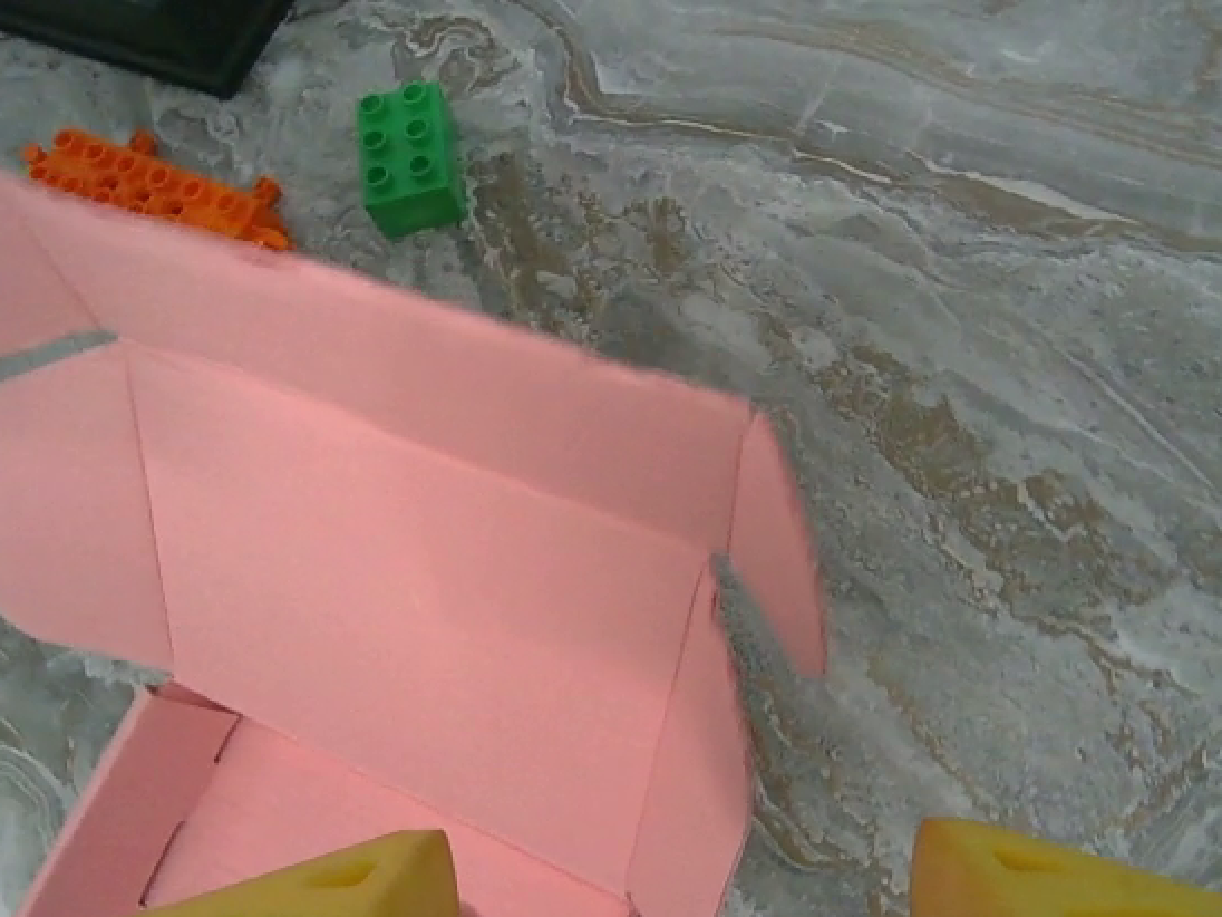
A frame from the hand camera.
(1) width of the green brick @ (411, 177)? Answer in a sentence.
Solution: To fit around the green brick @ (411, 177), the fingers should spread 33 mm.
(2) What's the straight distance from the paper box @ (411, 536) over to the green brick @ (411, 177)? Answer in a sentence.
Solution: From the paper box @ (411, 536) to the green brick @ (411, 177) it is 181 mm.
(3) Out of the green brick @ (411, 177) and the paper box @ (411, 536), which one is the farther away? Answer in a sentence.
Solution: Between the green brick @ (411, 177) and the paper box @ (411, 536), the more distant from the lens is the green brick.
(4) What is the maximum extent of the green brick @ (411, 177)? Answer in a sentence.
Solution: The longest visible dimension of the green brick @ (411, 177) is 52 mm.
